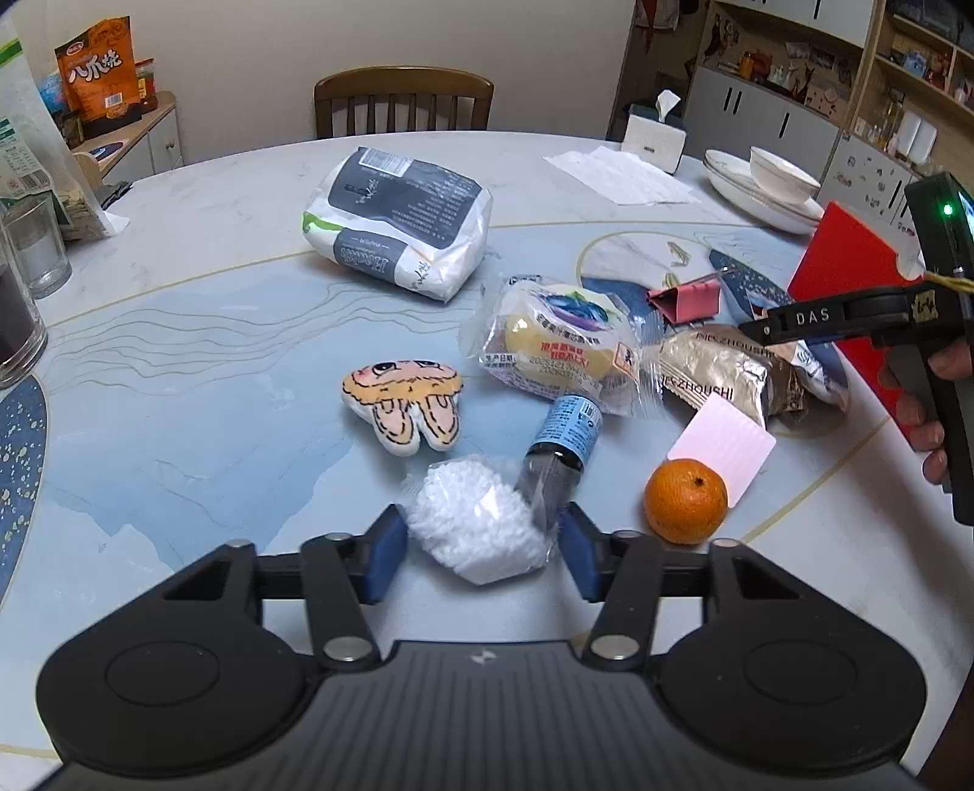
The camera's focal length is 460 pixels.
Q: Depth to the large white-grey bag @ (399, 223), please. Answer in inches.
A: 10.8in
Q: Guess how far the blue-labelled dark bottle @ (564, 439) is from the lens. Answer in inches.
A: 7.1in
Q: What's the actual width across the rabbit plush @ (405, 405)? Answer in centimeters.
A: 4.5cm
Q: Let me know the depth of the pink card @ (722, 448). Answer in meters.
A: 0.192m
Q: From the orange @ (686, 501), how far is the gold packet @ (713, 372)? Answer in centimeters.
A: 8.8cm
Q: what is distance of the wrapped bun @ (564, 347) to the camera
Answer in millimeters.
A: 203mm
